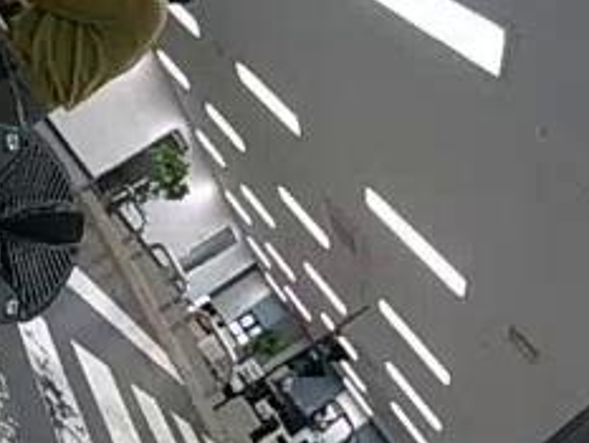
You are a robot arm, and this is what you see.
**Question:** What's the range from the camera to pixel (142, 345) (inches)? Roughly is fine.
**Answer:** About 231 inches.

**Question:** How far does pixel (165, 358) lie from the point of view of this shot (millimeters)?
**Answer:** About 6771 millimeters.

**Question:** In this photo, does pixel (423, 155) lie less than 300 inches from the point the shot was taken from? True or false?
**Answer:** True.

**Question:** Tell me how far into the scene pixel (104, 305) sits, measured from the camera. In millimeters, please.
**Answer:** About 5326 millimeters.

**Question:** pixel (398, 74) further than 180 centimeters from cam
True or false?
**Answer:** True.

